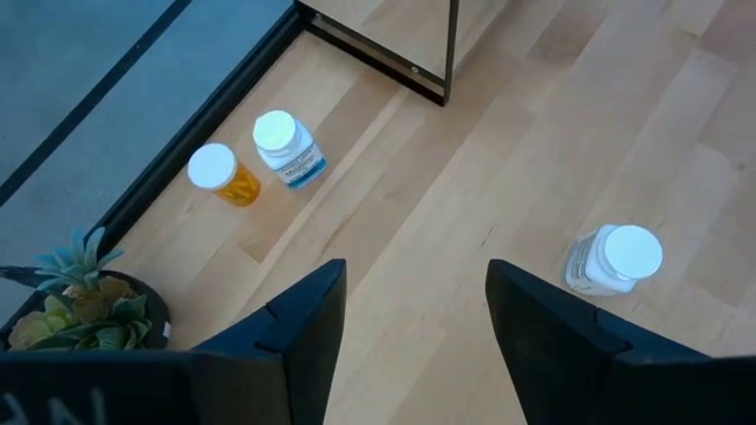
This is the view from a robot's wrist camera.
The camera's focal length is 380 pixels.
Required end-effector translation to the potted plant?
[A] 23.3 cm to the right, then 11.1 cm down, then 15.2 cm forward
[B] 23.3 cm to the left, then 11.1 cm up, then 15.2 cm forward
[C] 23.3 cm to the left, then 11.1 cm down, then 15.2 cm forward
[D] 23.3 cm to the right, then 11.1 cm up, then 15.2 cm forward
Answer: [C] 23.3 cm to the left, then 11.1 cm down, then 15.2 cm forward
What forward advance puts the fingertips level with the white cap at x=210, y=170?
[A] 24.3 cm
[B] 50.4 cm
[C] 11.7 cm
[D] 5.6 cm
Answer: [A] 24.3 cm
From the wrist camera view, how far is the white bottle at x=616, y=257 from the fingertips?
[A] 46.0 cm
[B] 22.7 cm
Answer: [B] 22.7 cm
The white cap at x=210, y=170, left of the hand or right of it?
[A] left
[B] right
Answer: [A] left
